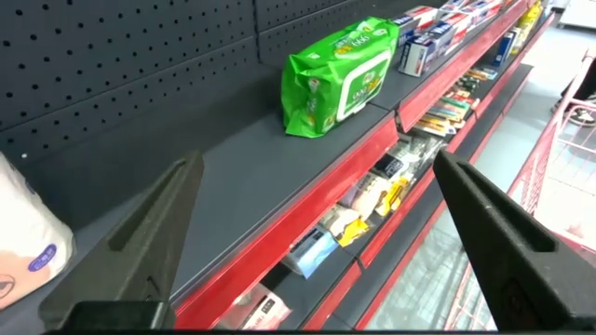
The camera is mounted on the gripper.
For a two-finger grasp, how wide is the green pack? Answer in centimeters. 11.0
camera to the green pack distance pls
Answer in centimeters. 36.5
